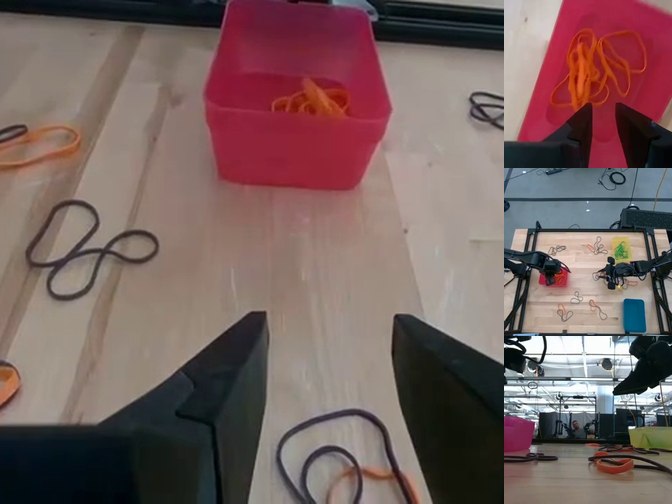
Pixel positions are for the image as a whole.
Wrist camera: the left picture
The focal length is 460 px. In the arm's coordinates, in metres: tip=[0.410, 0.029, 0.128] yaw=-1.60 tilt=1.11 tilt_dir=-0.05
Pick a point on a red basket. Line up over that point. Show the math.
Red basket: pixel (294, 126)
Where the gripper would land: (301, 495)
Error right in the image ≈ -0.007 m
Error up in the image ≈ 0.205 m
Image right, in the arm's axes = (cos(yaw), sin(yaw)) = (cos(-1.60), sin(-1.60)) = (-0.029, -1.000)
Image up, in the arm's axes = (-sin(yaw), cos(yaw)) = (1.000, -0.029)
Move = error right · image right + error up · image up = -0.007 · (-0.029, -1.000) + 0.205 · (1.000, -0.029) = (0.205, 0.001) m
Goal = tip + move = (0.410, 0.029) + (0.205, 0.001) = (0.615, 0.030) m
Length of the move = √(0.205² + 0.001²) = 0.205 m
Lined up to begin with (within 0.02 m)? 0.205 ≥ 0.02, so no
